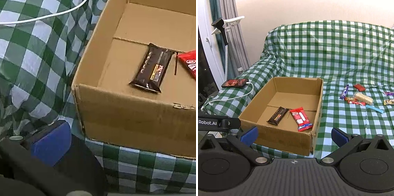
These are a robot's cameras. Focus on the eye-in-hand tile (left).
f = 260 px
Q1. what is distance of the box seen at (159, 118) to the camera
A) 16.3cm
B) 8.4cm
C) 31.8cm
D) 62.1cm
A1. C) 31.8cm

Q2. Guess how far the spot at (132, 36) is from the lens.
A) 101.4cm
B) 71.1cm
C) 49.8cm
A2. C) 49.8cm

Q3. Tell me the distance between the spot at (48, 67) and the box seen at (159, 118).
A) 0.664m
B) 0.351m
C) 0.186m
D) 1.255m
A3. C) 0.186m

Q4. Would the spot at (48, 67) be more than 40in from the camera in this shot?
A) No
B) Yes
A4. A) No

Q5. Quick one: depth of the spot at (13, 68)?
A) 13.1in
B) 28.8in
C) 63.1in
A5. A) 13.1in

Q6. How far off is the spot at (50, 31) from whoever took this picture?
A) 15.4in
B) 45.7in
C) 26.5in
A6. A) 15.4in

